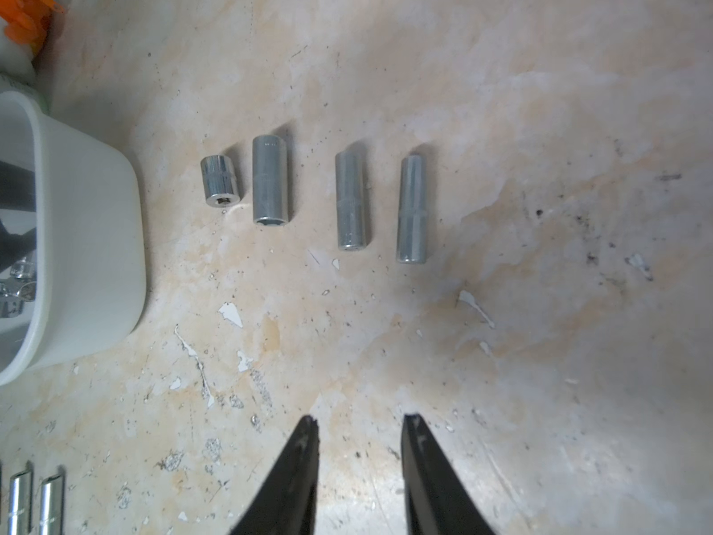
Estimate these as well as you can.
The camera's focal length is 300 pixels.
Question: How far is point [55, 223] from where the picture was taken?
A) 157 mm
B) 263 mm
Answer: A)

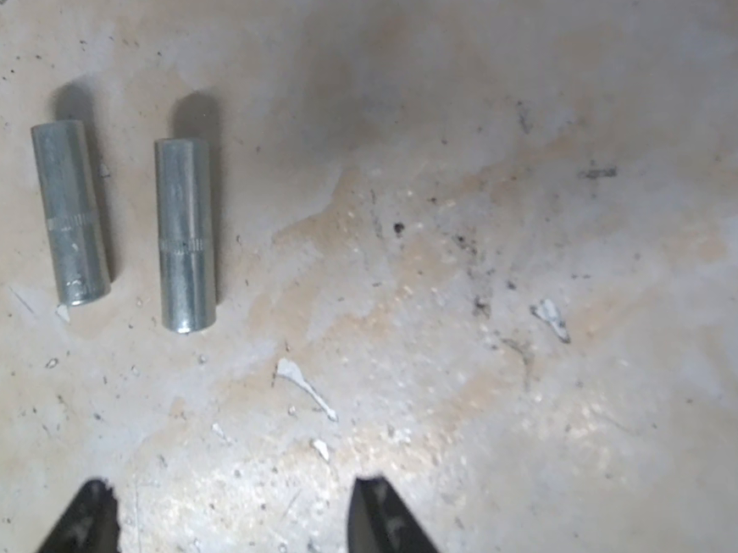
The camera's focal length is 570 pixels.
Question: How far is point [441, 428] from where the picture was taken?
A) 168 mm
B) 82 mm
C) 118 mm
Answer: A)

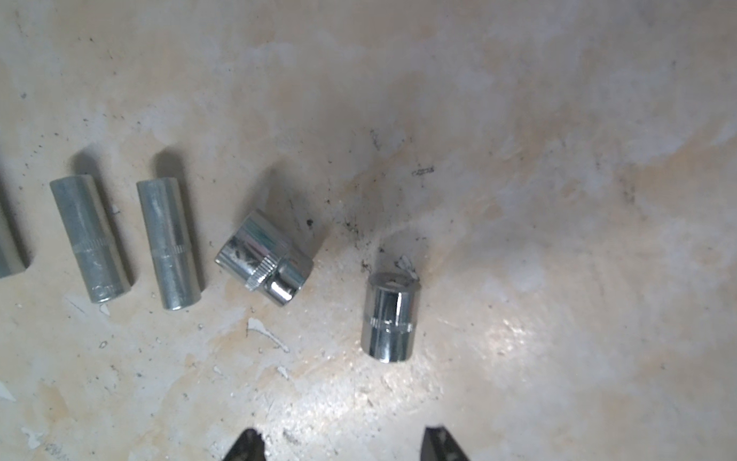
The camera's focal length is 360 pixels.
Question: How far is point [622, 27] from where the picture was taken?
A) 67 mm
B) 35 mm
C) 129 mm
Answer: C)

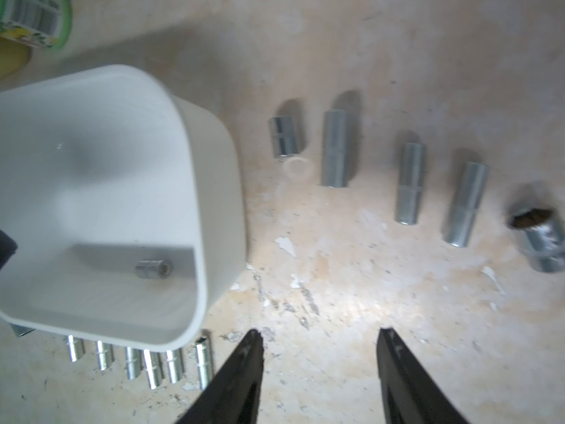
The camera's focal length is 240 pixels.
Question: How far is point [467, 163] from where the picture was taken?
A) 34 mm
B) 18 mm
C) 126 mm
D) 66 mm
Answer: C)

